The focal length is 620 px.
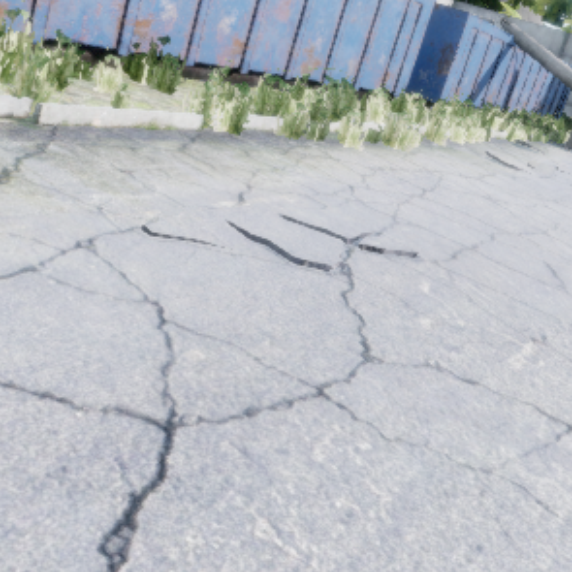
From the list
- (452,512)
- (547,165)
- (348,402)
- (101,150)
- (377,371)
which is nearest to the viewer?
(452,512)

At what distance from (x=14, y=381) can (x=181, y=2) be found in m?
6.12

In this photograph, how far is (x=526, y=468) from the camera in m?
2.37

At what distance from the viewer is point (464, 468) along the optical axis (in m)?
2.28

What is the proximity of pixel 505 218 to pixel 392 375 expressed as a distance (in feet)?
12.2

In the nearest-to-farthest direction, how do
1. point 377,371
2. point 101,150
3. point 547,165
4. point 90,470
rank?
1. point 90,470
2. point 377,371
3. point 101,150
4. point 547,165

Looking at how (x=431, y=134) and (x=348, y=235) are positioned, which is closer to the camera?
(x=348, y=235)

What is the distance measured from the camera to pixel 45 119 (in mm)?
4510

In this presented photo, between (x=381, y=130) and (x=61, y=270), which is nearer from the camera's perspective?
(x=61, y=270)

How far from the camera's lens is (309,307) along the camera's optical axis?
308cm

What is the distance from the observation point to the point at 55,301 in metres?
2.58

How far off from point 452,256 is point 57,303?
2726mm

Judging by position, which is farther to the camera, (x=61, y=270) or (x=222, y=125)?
(x=222, y=125)

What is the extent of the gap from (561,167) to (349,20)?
15.1 feet

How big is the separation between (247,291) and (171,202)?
1.07 metres

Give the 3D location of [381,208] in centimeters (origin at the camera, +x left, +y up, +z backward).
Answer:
(-78, 64, -497)

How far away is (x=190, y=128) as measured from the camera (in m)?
5.53

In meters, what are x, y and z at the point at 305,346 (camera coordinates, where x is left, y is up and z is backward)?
(-0.10, -0.23, -2.75)

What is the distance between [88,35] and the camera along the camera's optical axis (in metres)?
6.46

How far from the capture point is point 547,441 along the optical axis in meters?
2.56

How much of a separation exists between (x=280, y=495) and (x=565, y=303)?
2.90 metres

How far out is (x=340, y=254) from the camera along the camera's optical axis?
371 cm

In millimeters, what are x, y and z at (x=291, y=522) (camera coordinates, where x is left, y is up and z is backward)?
(-33, -634, -1892)
